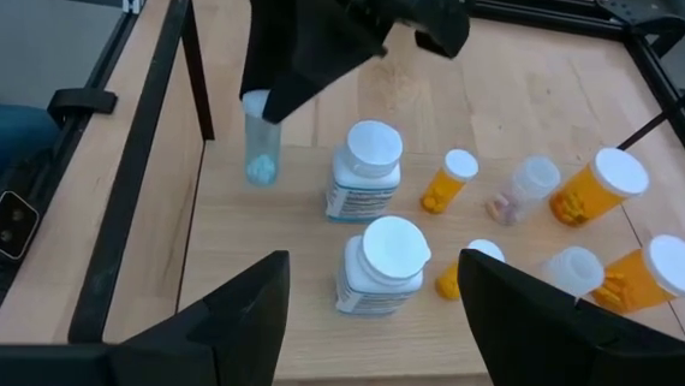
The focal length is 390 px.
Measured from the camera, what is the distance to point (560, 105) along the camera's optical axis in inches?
20.78

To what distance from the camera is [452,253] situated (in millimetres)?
325

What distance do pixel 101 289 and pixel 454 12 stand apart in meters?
0.186

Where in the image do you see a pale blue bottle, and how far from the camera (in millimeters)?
(260, 148), 257 millimeters

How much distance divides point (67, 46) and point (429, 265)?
1848 millimetres

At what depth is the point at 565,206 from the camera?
1.166 ft

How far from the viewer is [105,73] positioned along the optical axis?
1.390 ft

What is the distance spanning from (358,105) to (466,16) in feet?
0.920

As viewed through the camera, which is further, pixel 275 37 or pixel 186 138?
pixel 186 138

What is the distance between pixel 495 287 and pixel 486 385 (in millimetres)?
281

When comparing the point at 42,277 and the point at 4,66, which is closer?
the point at 42,277

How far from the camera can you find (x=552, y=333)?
67 mm

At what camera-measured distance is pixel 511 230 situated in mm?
348

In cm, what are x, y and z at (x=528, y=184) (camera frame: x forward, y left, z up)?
(30.6, -14.6, 0.7)

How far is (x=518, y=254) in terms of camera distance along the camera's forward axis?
13.21 inches

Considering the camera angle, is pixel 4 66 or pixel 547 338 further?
pixel 4 66

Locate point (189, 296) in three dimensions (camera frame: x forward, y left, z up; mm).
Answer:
(271, 108, -73)

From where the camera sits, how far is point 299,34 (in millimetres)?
211
